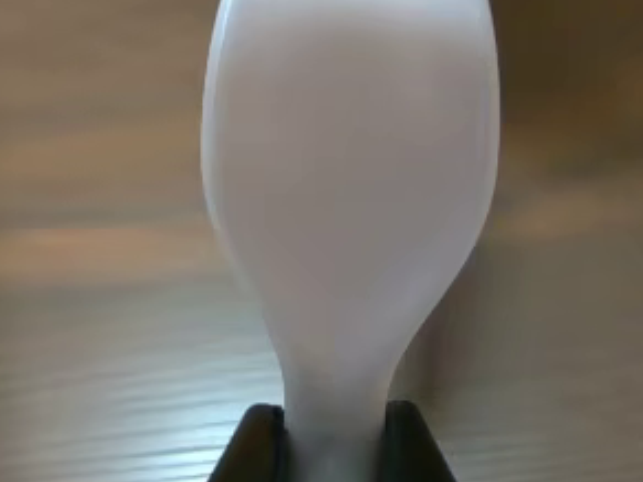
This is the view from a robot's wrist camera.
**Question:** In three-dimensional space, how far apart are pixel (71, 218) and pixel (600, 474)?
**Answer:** 0.157 m

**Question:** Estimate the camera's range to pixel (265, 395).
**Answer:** 0.198 m

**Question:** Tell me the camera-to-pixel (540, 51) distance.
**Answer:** 0.178 m

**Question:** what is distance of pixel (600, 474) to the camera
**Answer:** 0.187 m

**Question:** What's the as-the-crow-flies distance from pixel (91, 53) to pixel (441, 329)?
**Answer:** 0.121 m

